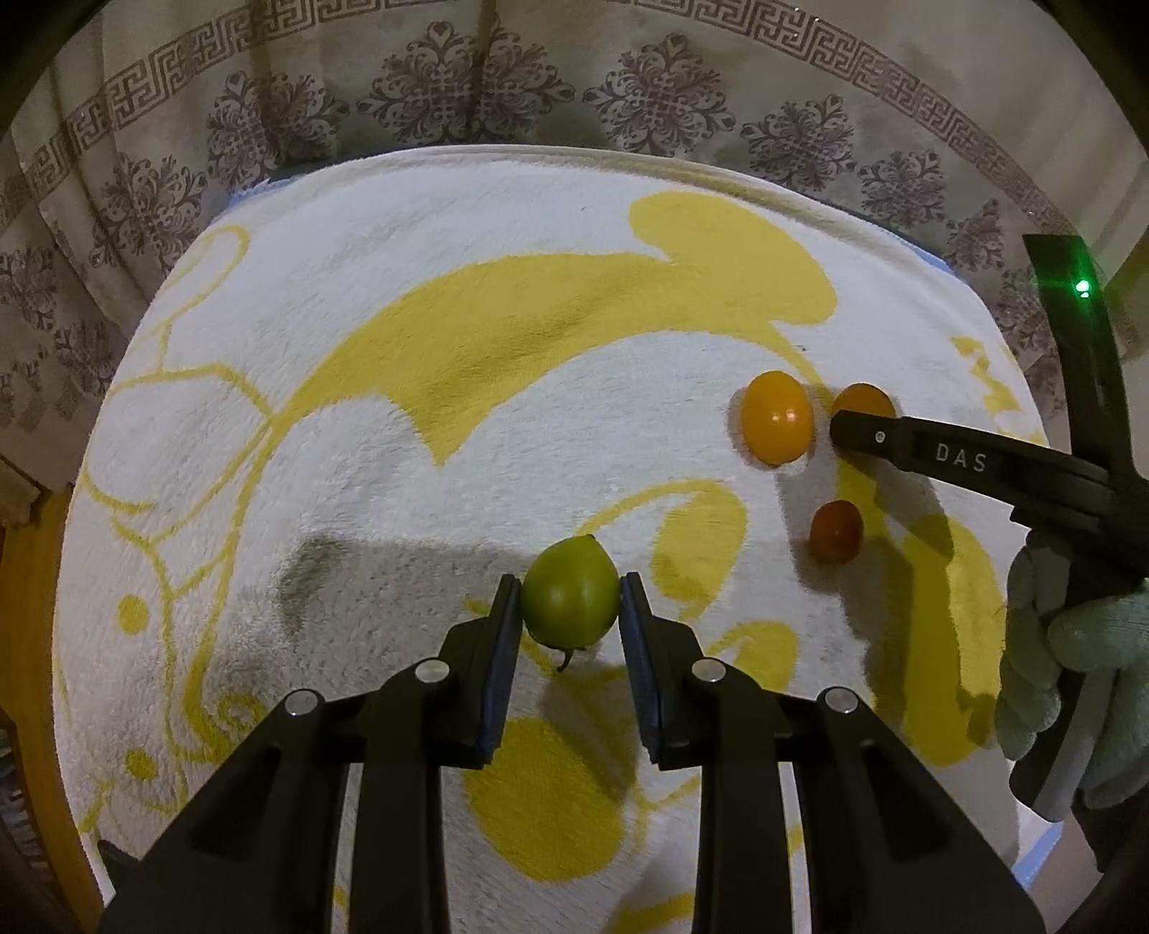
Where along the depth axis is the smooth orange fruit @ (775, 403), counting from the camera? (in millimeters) 176 mm.
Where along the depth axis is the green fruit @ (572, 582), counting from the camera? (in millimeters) 108 mm.
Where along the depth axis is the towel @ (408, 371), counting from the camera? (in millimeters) 179 mm.
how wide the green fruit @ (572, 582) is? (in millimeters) 28 mm.
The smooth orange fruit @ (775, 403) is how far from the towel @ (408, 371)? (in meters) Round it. 0.16 m.
